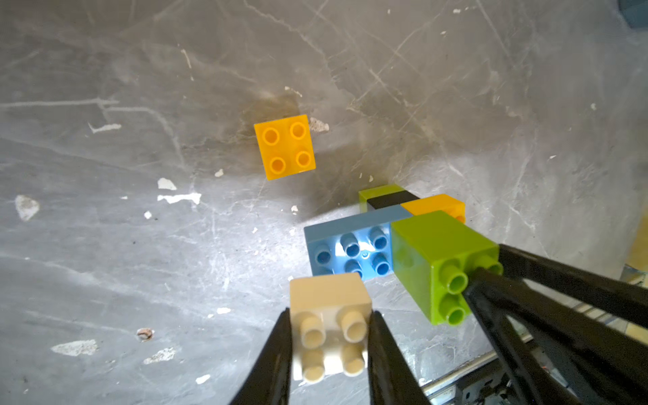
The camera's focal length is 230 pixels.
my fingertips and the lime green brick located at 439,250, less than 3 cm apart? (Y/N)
N
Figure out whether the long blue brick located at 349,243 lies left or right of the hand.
The answer is right.
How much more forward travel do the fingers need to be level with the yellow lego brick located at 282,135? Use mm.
72 mm ahead.
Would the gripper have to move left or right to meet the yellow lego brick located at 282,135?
Going by the photo, left.
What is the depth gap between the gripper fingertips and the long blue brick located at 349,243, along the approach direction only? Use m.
Roughly 0.036 m ahead of the tips.
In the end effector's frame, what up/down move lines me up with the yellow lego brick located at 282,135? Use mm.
It's 58 mm up.
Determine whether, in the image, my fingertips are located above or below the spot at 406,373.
In the image, the fingertips are above the spot at 406,373.
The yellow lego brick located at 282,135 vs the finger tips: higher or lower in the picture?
The yellow lego brick located at 282,135 is higher in the picture.
